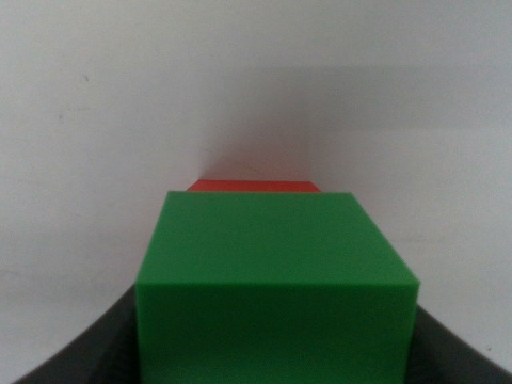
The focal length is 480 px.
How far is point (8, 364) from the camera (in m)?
0.212
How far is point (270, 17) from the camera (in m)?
0.195
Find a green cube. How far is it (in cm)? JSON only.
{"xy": [276, 283], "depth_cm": 8.2}
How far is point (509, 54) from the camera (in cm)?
19.6
